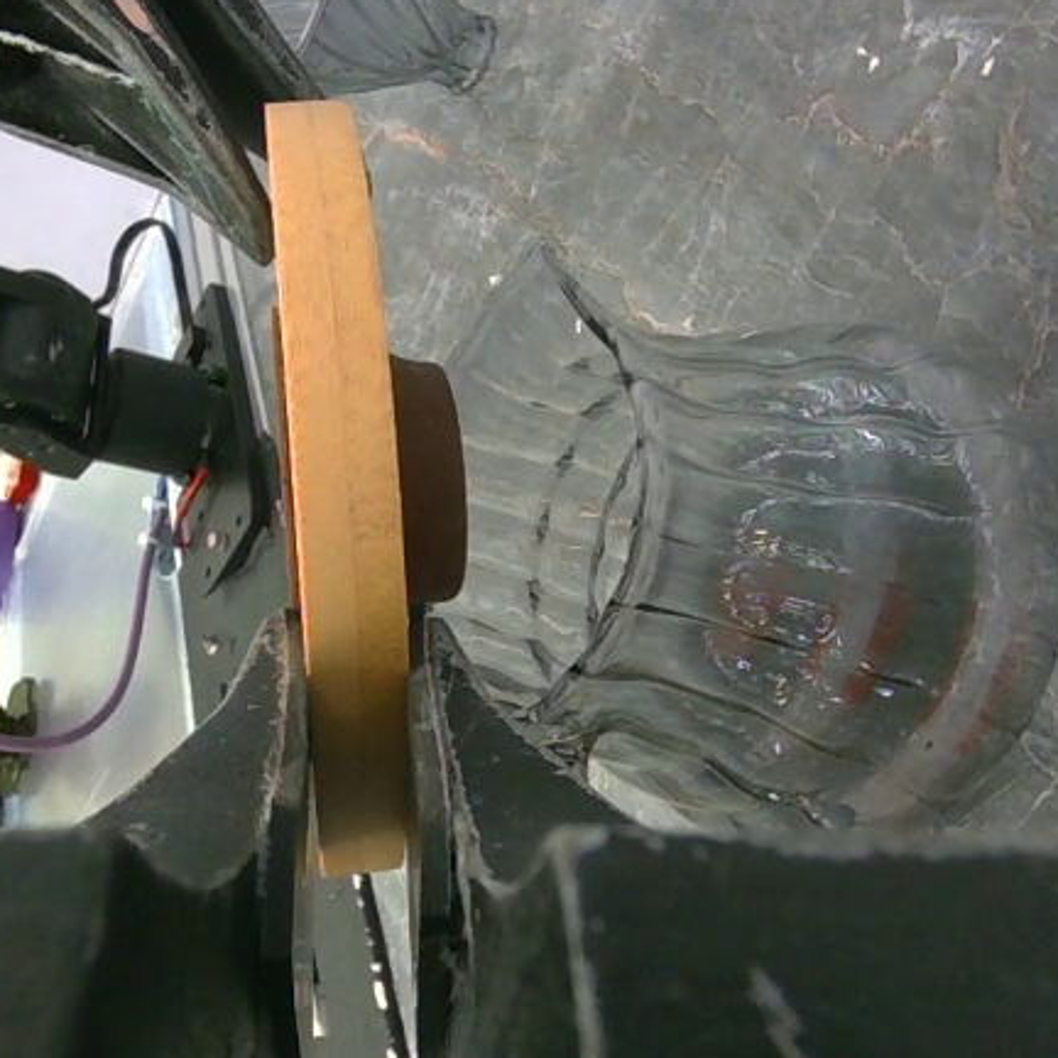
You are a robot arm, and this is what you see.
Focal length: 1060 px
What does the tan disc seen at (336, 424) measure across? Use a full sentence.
A grasp on the tan disc seen at (336, 424) requires a jaw opening of about 12 millimeters.
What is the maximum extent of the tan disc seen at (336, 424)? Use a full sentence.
Based on the photo, the length of the tan disc seen at (336, 424) is estimated at 95 millimeters.
